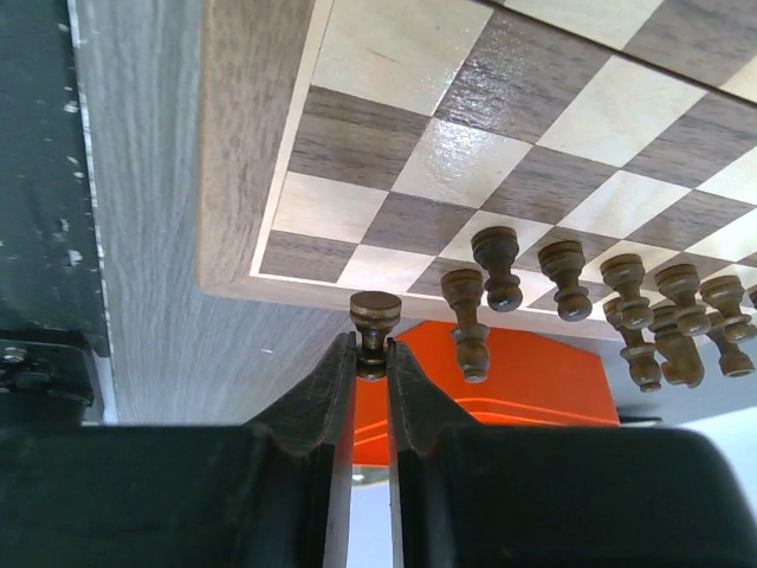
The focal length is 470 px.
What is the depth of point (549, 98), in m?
0.111
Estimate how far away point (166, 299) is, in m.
0.244
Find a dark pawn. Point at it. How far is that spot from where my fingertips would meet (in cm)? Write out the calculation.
Where the fingertips would meet: pixel (371, 339), depth ≈ 14.9 cm
Dark pawn: pixel (461, 284), depth ≈ 18.1 cm
Ahead = object depth - fingertip depth = 18.1 - 14.9 = 3.2 cm
Right of the fingertips ≈ 3.5 cm
Down from the fingertips ≈ -1.8 cm
Straight-line distance = √(ahead² + right² + down²) = √(3.2² + 3.5² + (-1.8)²) = 5.1 cm
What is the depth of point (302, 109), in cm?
11.0
